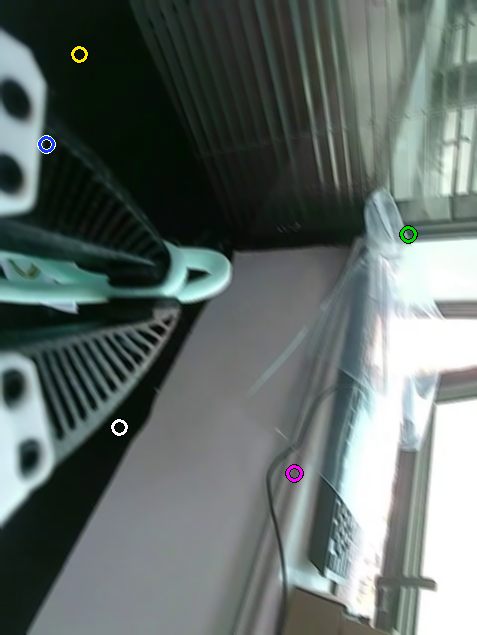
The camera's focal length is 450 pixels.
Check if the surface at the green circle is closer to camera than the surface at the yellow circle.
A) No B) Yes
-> A
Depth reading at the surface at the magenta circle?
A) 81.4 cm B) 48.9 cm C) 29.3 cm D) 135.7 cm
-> B
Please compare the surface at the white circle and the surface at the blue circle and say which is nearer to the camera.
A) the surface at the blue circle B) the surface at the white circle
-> A
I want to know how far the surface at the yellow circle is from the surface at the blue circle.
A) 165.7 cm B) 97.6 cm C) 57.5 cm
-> C
